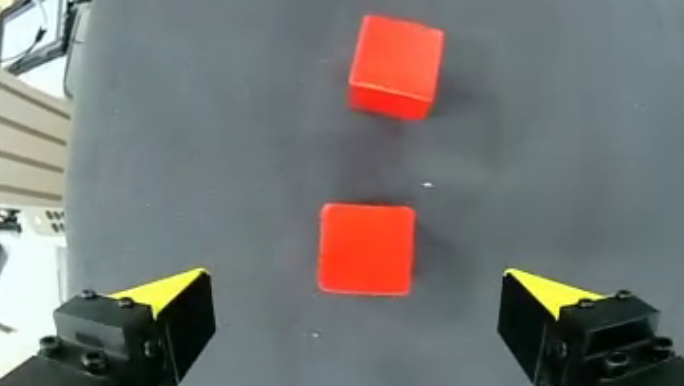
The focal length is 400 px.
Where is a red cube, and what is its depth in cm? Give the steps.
Position in the image: (399, 53)
Edge pixels: (353, 59), (436, 76)
Size in the image = √((436 − 353)² + (76 − 59)²) = 85 px
True size ≈ 3.0 cm
Depth = focal length × true size / size in the image = 400 × 3.0 / 85 = 14.1 cm
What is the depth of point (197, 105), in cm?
16.6
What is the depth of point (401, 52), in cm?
14.2
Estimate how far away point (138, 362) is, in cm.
6.0
